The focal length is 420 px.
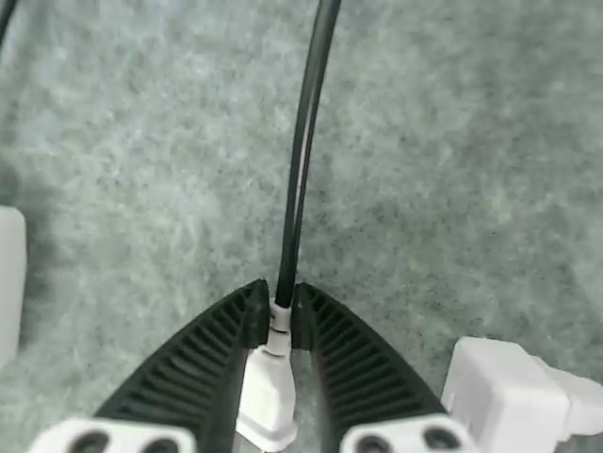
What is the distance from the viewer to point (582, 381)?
0.128m

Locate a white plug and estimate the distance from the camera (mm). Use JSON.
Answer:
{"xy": [268, 391], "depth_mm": 127}

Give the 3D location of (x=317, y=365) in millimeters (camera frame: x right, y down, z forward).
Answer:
(2, 32, 98)

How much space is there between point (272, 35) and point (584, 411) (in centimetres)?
13.5

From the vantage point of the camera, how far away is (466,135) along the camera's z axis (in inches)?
5.02

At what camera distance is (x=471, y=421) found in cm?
11.8

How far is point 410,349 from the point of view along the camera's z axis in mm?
137

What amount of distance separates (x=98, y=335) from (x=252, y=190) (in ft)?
0.218

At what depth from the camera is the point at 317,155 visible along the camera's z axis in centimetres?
12.7

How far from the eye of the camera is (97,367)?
0.134 meters

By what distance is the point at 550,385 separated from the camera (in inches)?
4.35

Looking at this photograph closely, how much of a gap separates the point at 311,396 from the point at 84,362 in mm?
72

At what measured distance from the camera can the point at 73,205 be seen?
127 mm

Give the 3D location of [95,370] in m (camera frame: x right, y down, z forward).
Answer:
(-0.068, 0.045, 0.135)
